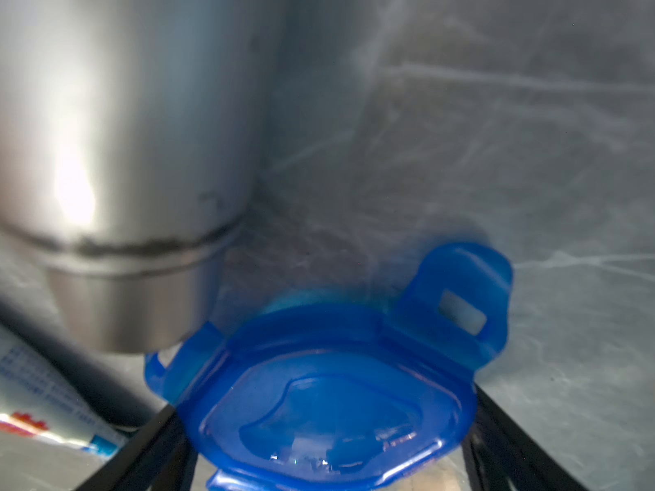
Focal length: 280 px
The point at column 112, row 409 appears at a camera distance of 4 inches.
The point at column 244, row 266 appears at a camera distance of 3 inches.
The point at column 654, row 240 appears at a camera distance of 3 inches.
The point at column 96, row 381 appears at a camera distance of 4 inches.
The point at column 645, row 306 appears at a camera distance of 3 inches.
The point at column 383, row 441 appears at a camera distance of 3 inches.
